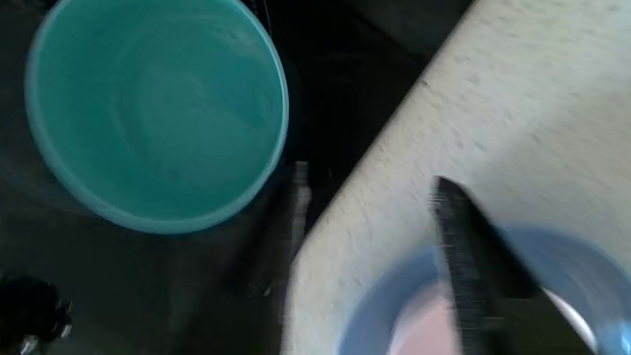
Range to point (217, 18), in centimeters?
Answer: 20 centimeters
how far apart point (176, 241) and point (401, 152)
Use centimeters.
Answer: 15 centimeters
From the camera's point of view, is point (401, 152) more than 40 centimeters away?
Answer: no
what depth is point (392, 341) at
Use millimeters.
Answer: 260 millimeters
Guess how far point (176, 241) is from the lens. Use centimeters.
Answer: 25 centimeters
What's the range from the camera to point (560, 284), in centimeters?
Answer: 25 centimeters
